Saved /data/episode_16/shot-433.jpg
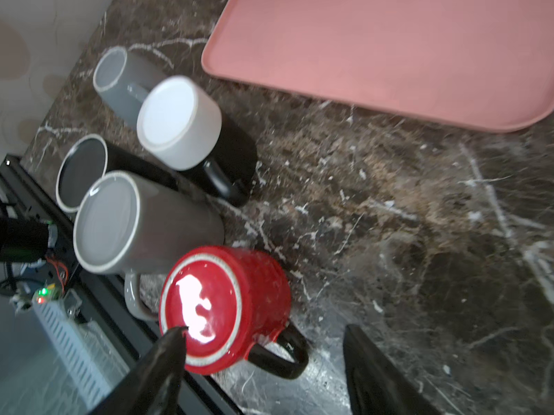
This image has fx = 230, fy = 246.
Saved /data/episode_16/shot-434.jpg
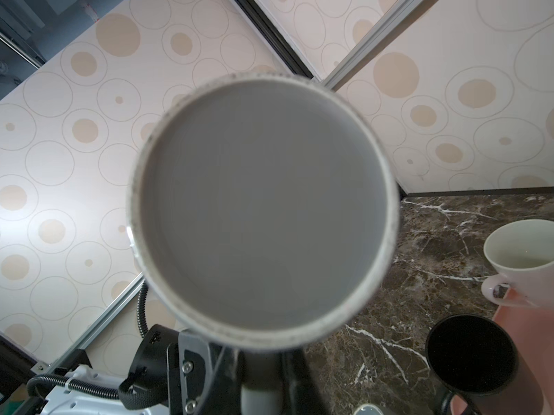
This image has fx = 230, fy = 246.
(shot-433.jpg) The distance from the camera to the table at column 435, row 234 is 0.20 metres.
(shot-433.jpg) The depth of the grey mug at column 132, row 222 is 0.16 metres.
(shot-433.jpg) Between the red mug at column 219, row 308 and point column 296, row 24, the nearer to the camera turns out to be the red mug at column 219, row 308.
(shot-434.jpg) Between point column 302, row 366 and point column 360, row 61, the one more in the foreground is point column 302, row 366.
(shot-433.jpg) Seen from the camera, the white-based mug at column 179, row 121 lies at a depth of 0.19 metres.
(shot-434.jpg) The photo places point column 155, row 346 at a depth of 0.23 metres.
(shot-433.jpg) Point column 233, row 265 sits 0.16 metres from the camera.
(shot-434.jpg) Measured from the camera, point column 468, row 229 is 0.52 metres away.
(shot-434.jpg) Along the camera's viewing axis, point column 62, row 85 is 0.54 metres out.
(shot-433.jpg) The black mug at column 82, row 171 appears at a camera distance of 0.23 metres.
